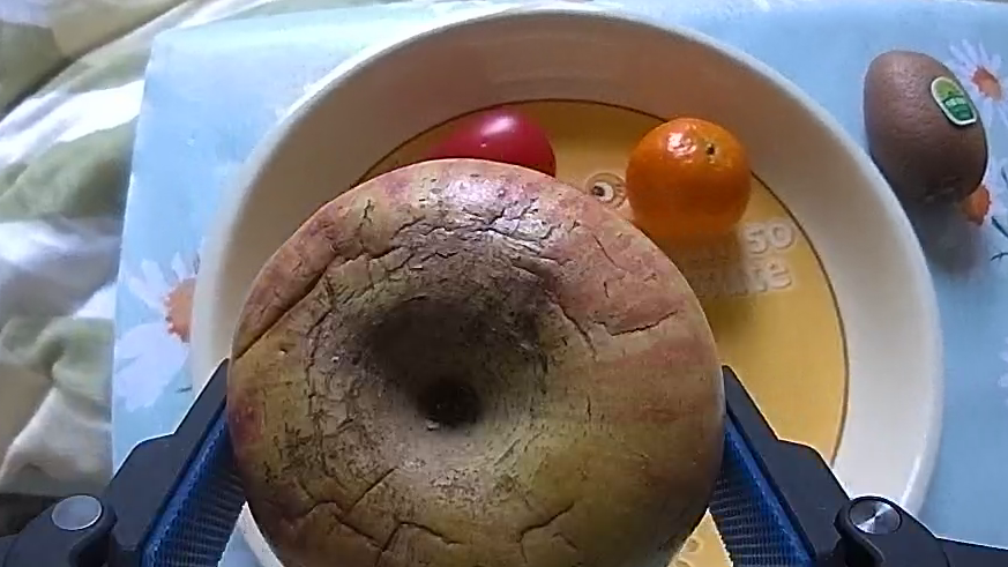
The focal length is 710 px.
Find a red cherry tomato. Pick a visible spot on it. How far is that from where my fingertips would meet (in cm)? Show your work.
Where the fingertips would meet: at (478, 371), depth ≈ 13.1 cm
Red cherry tomato: at (493, 134), depth ≈ 19.9 cm
Forward = object depth − fingertip depth = 19.9 − 13.1 = 6.8 cm
Right of the fingertips ≈ 0.4 cm
Down from the fingertips ≈ -4.9 cm
Total distance = √(forward² + right² + down²) = √(6.8² + 0.4² + (-4.9)²) = 8.4 cm
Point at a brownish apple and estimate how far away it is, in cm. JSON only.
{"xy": [473, 379], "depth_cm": 8.3}
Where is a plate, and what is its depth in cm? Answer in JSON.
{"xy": [609, 72], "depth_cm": 22.8}
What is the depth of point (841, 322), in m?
0.197
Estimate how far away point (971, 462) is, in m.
0.182
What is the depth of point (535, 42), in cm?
22.2
